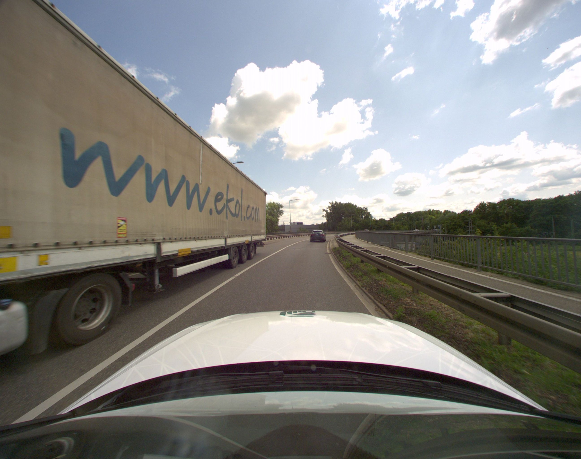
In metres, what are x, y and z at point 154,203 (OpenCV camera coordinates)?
(-2.68, -0.46, 4.16)

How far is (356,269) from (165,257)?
562 centimetres

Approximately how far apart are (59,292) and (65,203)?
112 centimetres

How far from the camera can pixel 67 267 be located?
2650 mm

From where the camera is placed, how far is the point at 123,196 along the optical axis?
3466 mm

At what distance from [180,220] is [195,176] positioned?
1376 mm

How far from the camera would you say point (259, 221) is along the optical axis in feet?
40.7

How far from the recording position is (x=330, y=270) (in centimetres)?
818

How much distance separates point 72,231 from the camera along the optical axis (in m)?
2.71

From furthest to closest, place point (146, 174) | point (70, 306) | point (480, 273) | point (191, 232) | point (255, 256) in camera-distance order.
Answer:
1. point (255, 256)
2. point (480, 273)
3. point (191, 232)
4. point (146, 174)
5. point (70, 306)

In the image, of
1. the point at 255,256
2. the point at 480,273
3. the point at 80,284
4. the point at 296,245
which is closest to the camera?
the point at 80,284

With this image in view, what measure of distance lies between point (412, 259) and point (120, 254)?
9.19 meters

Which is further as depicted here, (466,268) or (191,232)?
(466,268)

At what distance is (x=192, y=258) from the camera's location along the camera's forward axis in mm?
5456

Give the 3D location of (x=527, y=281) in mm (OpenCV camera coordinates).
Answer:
(5214, 1175, 4855)

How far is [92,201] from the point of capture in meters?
2.97

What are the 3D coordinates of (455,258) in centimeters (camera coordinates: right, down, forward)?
(545, 100, 738)

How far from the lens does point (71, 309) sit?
8.71 ft

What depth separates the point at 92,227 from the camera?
117 inches

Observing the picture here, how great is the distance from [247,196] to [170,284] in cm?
587

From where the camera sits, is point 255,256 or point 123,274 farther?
point 255,256

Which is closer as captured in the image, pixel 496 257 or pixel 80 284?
pixel 80 284

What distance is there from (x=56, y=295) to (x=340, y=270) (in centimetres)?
736
